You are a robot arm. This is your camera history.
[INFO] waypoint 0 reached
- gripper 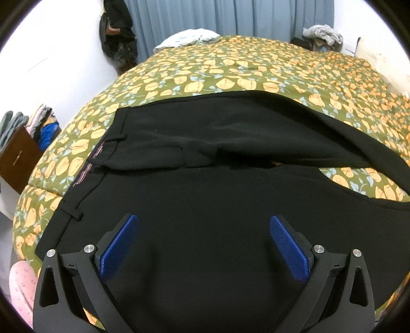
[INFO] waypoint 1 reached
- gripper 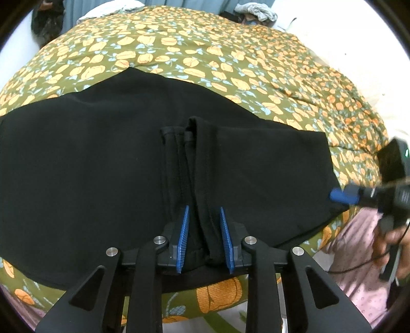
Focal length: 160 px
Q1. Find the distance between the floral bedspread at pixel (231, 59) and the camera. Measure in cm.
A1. It's 35.4 cm away.

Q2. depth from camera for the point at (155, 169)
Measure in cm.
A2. 13.9 cm or so.

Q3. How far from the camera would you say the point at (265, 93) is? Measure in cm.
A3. Its depth is about 32.8 cm.

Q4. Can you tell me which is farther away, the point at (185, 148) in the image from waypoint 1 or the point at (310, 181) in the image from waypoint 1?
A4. The point at (310, 181) in the image from waypoint 1 is the farther one.

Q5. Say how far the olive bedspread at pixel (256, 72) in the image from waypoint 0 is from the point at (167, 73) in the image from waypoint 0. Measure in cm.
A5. Somewhere around 29.9 cm.

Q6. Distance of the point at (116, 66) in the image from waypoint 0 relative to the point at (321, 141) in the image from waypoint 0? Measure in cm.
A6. ~268.2 cm

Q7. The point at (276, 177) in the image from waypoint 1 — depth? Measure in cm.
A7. Roughly 17.8 cm from the viewpoint.

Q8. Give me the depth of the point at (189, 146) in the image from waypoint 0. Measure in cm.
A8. I'd estimate 18.5 cm.

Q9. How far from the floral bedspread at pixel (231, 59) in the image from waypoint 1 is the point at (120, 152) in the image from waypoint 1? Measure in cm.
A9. Just about 39.3 cm.

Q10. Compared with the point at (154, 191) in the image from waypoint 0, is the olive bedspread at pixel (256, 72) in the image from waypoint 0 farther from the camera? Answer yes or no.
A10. yes

